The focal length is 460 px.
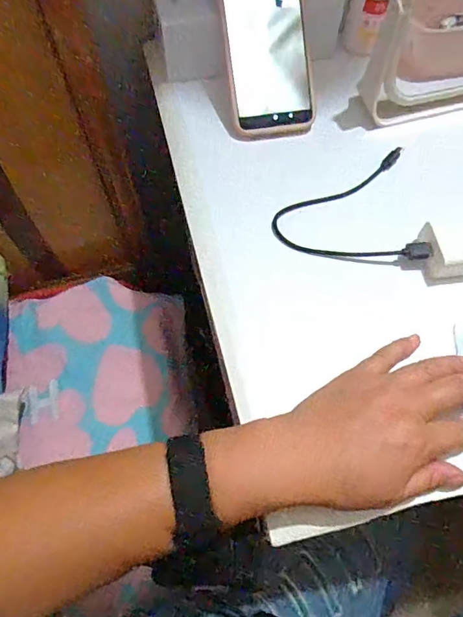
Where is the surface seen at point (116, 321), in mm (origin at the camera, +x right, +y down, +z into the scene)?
(-160, 18, 647)

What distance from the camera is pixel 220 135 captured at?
1.469ft

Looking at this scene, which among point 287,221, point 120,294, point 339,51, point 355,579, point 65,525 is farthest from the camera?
point 120,294

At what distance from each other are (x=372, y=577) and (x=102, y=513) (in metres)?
0.39

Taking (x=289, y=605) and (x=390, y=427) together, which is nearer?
(x=390, y=427)

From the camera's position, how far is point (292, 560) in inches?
19.88

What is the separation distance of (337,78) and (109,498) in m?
0.44

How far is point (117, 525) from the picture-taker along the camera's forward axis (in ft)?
0.97

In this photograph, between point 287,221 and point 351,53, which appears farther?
point 351,53

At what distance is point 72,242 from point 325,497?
57.6cm

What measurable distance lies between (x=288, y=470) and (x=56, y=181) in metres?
0.55

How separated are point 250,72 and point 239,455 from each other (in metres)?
0.35

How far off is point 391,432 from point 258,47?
1.204ft

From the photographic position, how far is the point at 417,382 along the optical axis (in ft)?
1.02

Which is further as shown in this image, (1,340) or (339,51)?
(1,340)

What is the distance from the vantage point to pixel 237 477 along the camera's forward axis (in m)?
0.27

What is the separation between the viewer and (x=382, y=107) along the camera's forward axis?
0.46 meters

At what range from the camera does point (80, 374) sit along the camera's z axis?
0.62 m

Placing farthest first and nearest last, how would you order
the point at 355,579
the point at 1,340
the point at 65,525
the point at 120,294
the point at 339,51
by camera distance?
the point at 120,294
the point at 1,340
the point at 355,579
the point at 339,51
the point at 65,525

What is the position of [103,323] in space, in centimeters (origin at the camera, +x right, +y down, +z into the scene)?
(-17.6, 2.1, 64.0)

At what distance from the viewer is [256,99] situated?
1.467ft

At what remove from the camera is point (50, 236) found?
69.6 centimetres

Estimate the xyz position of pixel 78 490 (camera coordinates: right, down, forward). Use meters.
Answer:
(-0.096, 0.114, 0.292)
